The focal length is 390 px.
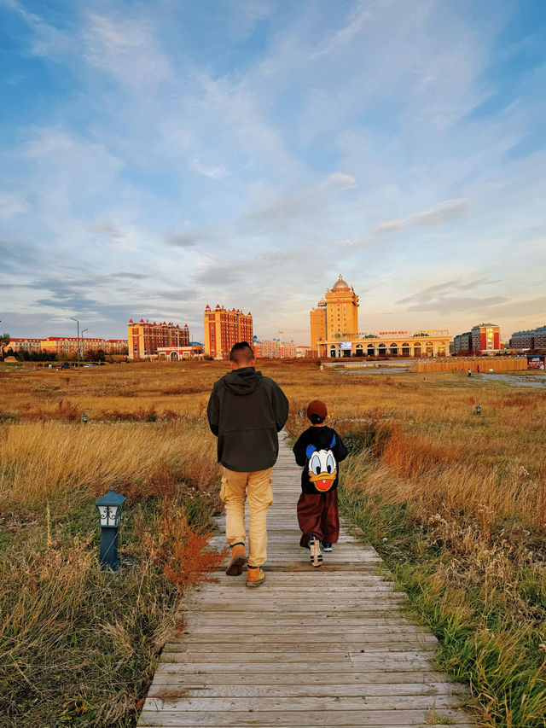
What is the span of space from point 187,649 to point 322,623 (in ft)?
3.26

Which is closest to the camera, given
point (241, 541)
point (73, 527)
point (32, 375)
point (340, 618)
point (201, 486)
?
point (340, 618)

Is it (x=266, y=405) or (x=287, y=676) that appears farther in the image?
(x=266, y=405)

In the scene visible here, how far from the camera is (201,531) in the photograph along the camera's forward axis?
4656 millimetres

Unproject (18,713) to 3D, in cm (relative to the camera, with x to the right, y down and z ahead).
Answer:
(-150, 206, 228)

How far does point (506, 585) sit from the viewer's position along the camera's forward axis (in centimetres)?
379

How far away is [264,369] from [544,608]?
62.3 m

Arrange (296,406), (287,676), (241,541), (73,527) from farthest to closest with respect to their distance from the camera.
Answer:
(296,406) > (73,527) > (241,541) > (287,676)

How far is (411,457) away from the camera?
8.22 meters

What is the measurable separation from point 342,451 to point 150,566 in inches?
85.6

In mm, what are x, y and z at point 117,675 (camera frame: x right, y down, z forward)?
(-1028, 2056, 2551)

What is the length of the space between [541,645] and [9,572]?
434 cm

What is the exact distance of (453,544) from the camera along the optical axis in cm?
471

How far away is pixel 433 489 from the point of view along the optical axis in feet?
21.8

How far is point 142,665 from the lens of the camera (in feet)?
8.64

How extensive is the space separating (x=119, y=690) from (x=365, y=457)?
683 centimetres

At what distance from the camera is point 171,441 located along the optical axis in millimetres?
9617

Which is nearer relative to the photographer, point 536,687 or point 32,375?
point 536,687

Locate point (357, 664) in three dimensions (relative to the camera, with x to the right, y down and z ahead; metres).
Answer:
(0.54, 1.92, 2.47)

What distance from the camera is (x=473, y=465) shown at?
8.55 meters

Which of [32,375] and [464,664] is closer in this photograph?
[464,664]

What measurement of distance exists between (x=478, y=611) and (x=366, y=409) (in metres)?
14.4

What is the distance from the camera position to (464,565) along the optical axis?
4332 mm
